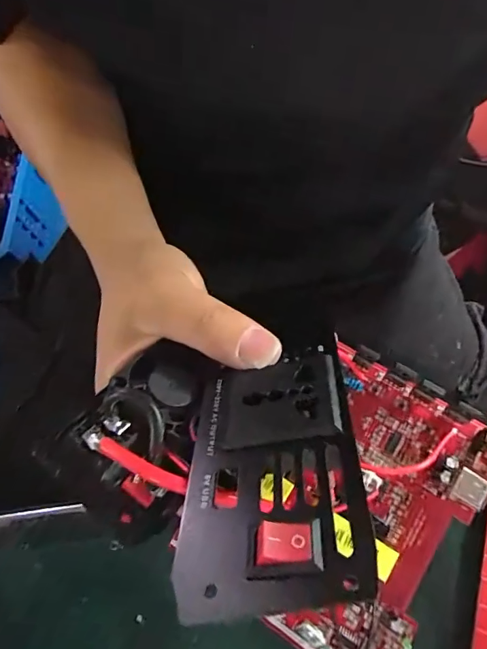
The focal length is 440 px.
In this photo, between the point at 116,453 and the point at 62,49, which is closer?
the point at 116,453

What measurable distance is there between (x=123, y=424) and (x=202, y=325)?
0.051 m

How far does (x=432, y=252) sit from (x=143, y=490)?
0.370 meters

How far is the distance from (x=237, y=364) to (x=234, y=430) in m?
0.031

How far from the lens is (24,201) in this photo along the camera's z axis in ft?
2.642

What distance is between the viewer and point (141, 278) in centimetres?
20.5

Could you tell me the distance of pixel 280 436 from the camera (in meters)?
0.150

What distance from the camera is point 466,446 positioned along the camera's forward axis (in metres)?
0.207

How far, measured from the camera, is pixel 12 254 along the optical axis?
2.625 ft

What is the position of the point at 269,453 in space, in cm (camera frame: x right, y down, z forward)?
(0.9, 4.3, 14.7)

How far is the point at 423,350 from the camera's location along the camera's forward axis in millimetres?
412

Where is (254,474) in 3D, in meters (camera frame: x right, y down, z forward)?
(0.004, 0.049, 0.143)

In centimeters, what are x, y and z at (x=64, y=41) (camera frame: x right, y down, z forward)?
(-11.1, -17.5, 27.1)

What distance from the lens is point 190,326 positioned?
0.610 feet

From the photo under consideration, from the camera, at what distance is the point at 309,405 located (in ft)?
0.509

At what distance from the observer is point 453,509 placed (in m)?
0.199

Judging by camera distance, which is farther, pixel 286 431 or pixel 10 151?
pixel 10 151

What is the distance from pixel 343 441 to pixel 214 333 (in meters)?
0.069

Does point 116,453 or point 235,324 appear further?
point 235,324

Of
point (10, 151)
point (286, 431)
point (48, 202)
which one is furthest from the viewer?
point (10, 151)

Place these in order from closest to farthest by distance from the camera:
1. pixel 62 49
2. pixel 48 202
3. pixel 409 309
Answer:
pixel 62 49, pixel 409 309, pixel 48 202

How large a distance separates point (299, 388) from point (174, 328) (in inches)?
2.35

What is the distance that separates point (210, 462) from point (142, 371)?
0.055 meters
